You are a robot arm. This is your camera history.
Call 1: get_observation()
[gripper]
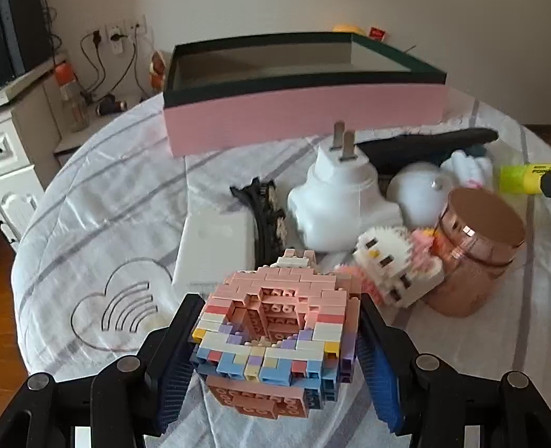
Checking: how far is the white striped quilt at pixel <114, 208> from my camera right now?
Approximately 8.4 in.
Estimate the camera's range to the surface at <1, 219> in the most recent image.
Approximately 33.6 in.
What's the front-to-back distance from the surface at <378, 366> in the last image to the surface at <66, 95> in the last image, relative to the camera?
Approximately 32.0 in.
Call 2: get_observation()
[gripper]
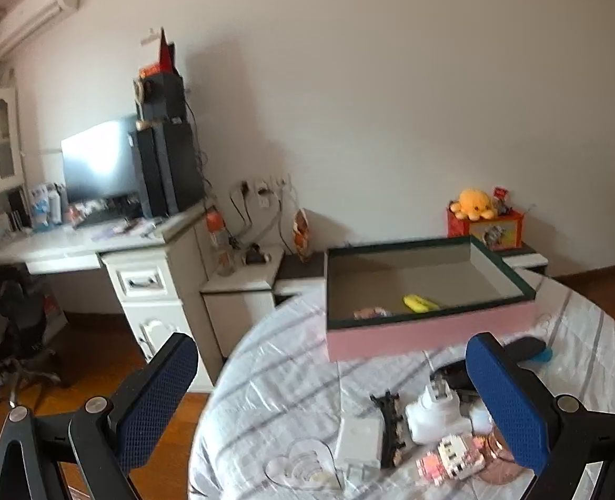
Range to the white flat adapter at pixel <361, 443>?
Approximately 9.6 in.
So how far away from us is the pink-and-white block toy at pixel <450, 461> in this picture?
Approximately 7.7 in.
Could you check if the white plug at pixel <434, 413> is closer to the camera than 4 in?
Nope.
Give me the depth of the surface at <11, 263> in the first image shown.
Approximately 42.9 in.
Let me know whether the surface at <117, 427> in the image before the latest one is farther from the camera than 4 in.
Nope.
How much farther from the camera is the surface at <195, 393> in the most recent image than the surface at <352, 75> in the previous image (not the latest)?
39.7 in.
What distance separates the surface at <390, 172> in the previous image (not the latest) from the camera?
Approximately 7.6 in.
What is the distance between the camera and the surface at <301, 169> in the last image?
Approximately 56.2 in.
